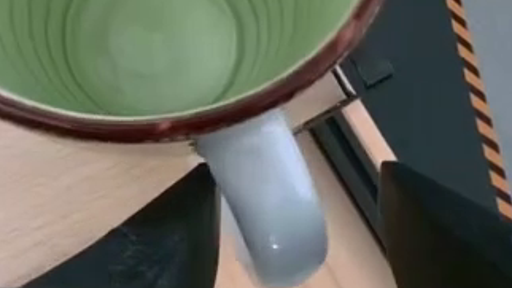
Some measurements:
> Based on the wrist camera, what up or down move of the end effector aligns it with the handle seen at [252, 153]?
10 mm up.
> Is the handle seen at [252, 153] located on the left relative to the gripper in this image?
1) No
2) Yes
2)
